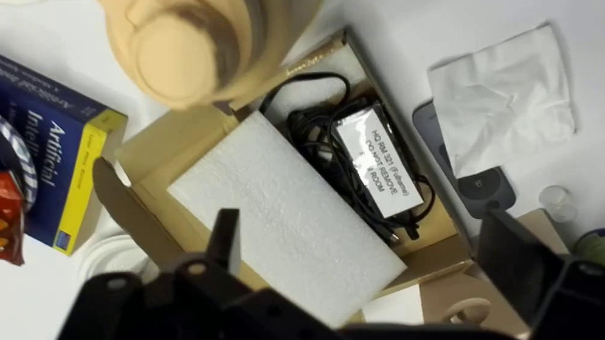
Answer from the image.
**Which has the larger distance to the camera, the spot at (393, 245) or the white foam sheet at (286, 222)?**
The spot at (393, 245)

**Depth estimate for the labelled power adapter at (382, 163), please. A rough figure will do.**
Roughly 408 mm

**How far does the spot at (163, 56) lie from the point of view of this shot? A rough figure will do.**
Roughly 173 mm

